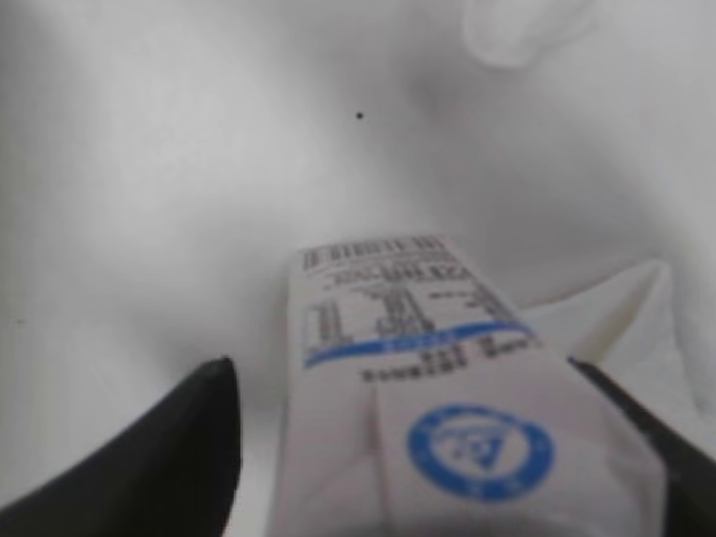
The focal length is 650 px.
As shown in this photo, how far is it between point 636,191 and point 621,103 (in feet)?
0.076

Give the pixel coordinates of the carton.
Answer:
[456,436]

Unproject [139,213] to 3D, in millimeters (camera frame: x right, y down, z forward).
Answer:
(-52, -13, 158)

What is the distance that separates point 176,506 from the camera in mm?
93

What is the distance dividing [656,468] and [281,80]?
115mm

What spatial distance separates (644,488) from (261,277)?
10.5 centimetres

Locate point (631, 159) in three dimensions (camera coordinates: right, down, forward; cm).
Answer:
(7.1, -2.8, 16.6)

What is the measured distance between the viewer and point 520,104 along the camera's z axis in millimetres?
161

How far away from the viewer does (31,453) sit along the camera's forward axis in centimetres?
17.0

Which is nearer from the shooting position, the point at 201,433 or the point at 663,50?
the point at 201,433

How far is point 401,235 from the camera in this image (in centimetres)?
16.5

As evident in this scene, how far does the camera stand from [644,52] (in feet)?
0.527

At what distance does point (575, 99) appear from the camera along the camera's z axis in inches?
6.37

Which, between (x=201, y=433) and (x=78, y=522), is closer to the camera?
(x=78, y=522)

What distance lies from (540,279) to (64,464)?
12.9cm

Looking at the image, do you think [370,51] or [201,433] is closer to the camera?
[201,433]

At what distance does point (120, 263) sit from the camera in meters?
0.161

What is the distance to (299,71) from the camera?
6.10 inches
